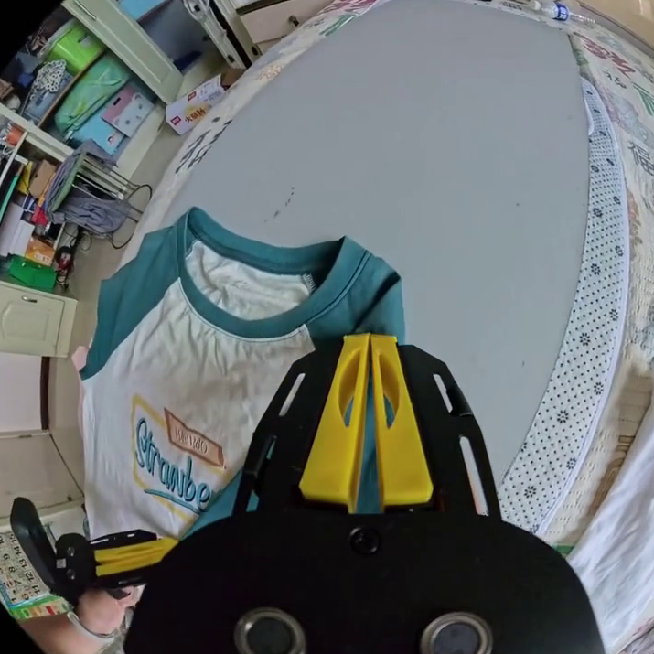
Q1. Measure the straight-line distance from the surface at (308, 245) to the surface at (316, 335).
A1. Roughly 2.9 in.

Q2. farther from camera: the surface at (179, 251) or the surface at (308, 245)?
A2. The surface at (179, 251).

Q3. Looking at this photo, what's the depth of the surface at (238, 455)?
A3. Roughly 8.1 in.

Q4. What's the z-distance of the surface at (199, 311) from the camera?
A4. Roughly 9.3 in.

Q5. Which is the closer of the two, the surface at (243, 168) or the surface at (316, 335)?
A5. The surface at (316, 335).

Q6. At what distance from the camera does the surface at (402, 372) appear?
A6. Roughly 3.5 in.

